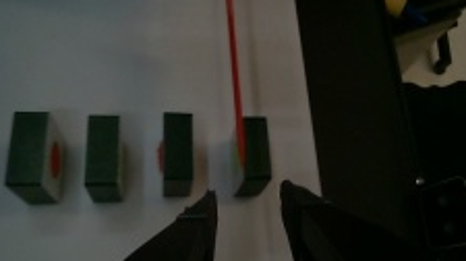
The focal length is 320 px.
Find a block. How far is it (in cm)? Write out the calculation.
Pixel: (36, 164)
Edge pixels: (9, 155), (63, 160)
Apparent span = √((63 - 9)² + (160 - 155)²) = 54 px
Actual span ≈ 3.0 cm
Depth = focal length × actual span / apparent span = 320 × 3.0 / 54 = 17.8 cm
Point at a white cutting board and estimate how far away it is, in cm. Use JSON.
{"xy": [71, 34], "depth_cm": 23.9}
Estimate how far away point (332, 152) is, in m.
0.263
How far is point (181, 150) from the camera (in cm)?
20.0
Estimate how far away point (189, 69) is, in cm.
25.3
